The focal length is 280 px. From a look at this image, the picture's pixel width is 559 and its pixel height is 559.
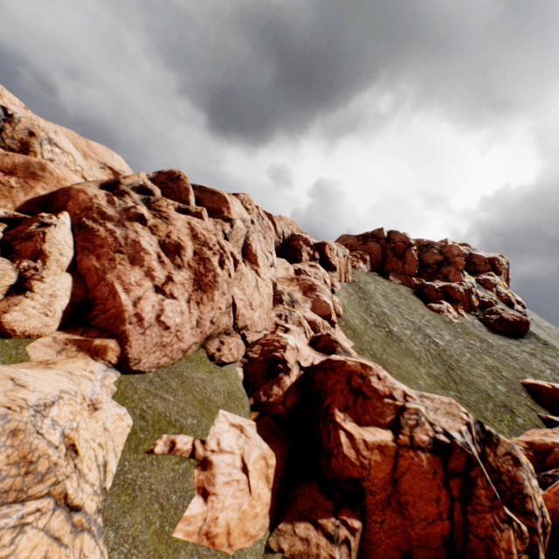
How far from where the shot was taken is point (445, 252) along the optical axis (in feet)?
222

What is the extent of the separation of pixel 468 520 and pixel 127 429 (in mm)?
11643

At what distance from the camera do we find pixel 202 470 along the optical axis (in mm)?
8375

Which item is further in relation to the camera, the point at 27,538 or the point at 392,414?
the point at 392,414

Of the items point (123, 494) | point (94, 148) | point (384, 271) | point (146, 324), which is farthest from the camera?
point (94, 148)

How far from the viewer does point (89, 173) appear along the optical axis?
216ft

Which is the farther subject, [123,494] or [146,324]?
[146,324]

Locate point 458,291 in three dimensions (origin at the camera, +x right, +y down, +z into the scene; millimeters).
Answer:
(35348, 2333, 55312)

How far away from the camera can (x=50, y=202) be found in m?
12.0

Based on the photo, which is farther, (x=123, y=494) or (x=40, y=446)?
(x=123, y=494)

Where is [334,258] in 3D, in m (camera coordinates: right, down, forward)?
(8.29, -3.20, 41.78)

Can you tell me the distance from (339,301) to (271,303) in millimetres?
15662

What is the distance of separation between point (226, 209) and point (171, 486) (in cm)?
1448

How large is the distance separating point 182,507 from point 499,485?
12.0 m

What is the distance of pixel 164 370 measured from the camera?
402 inches

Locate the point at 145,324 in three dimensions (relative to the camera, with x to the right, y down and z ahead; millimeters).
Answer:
(-4797, 1609, 10000)

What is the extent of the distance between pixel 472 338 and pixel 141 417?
164 ft

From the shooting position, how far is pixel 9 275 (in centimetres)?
899

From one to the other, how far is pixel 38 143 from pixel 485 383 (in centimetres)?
8072

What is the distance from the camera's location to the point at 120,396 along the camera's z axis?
8695mm

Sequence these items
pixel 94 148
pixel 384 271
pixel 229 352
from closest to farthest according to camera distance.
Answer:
1. pixel 229 352
2. pixel 384 271
3. pixel 94 148

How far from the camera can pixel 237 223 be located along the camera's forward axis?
1762cm

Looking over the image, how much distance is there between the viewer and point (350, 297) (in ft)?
129
